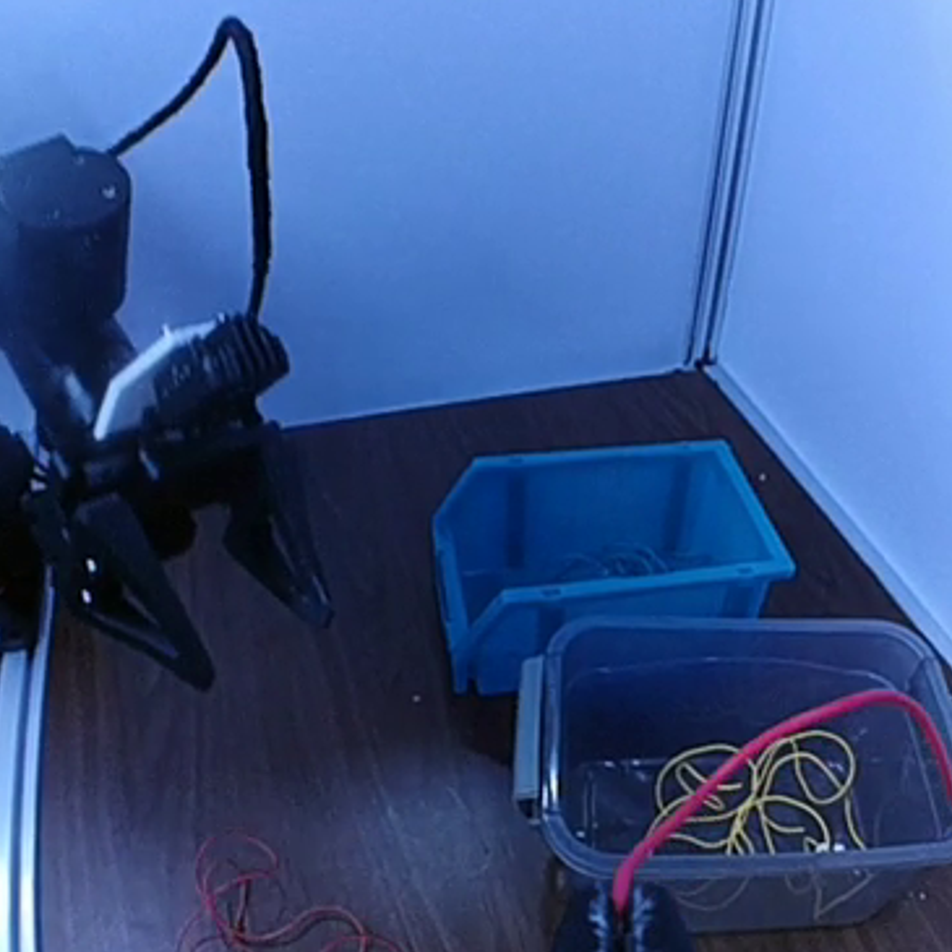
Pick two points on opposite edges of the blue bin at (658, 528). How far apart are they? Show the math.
Actual size: about 24.1 cm
Edge pixels: (442, 592), (753, 495)
Size in pixels = sqrt((753 - 442)^2 + (592 - 495)^2) = 326 px
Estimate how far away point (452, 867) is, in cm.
51.2
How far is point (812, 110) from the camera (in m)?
0.798
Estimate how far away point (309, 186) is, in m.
0.780
